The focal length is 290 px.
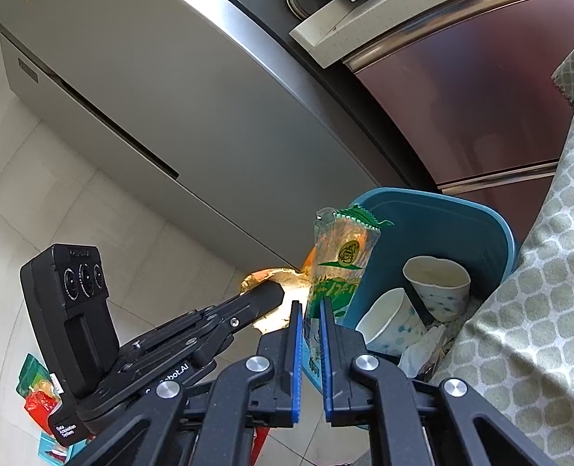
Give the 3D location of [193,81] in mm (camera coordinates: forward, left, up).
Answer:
(425, 164, 260)

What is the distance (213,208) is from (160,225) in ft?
1.44

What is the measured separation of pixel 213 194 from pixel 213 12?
1.649ft

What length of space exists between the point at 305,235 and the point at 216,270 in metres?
0.65

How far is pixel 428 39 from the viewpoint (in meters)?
0.30

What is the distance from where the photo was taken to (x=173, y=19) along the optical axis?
32.1cm

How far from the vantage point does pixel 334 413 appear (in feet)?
0.21

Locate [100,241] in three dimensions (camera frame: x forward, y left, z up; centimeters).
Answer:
(98.4, 75.8, -2.8)

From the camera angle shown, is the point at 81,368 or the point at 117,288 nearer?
the point at 81,368

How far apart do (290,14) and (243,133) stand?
244 millimetres

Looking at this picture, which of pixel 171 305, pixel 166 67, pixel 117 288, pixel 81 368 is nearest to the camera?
pixel 81 368

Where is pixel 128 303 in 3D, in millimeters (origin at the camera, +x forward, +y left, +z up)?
(1015, 647, -279)

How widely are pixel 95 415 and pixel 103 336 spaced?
0.06 m

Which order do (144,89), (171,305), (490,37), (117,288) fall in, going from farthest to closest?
(171,305) → (117,288) → (144,89) → (490,37)

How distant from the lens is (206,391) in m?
0.07

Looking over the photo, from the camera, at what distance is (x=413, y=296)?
0.35 meters

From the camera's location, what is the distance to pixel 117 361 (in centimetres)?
14.4

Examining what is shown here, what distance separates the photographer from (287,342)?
91mm

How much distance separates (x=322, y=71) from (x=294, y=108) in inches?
3.81

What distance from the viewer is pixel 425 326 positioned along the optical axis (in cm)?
33.4

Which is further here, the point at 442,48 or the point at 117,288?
the point at 117,288

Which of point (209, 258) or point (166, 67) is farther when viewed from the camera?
point (209, 258)

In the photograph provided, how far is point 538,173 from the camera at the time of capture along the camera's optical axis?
14.29 inches
